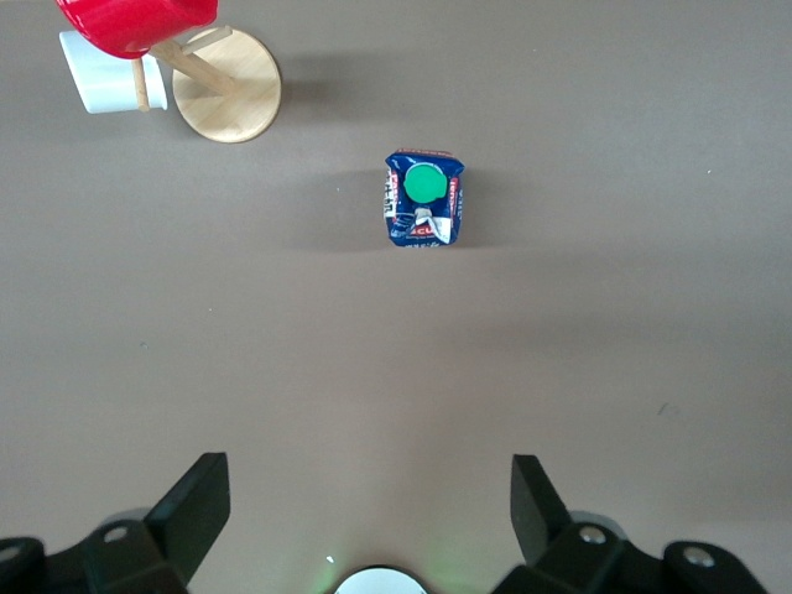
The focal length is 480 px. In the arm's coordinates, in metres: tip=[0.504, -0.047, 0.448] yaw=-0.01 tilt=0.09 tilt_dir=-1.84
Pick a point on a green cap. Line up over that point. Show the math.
Green cap: pixel (425, 180)
Spot straight below the gripper: (400, 288)
Error right in the picture ≈ 0.028 m
Error up in the picture ≈ 0.120 m
Picture right, in the arm's axes = (cos(yaw), sin(yaw)) = (cos(-0.01), sin(-0.01)) = (1.000, -0.010)
Picture up, in the arm's axes = (-sin(yaw), cos(yaw)) = (0.010, 1.000)
Move = error right · picture right + error up · picture up = 0.028 · (1.000, -0.010) + 0.120 · (0.010, 1.000) = (0.029, 0.120) m
Target = tip + move = (0.504, -0.047) + (0.029, 0.120) = (0.533, 0.073) m
Length of the move = √(0.029² + 0.120²) = 0.123 m
Lined up before the move (within 0.02 m)? 0.123 ≥ 0.02, so no
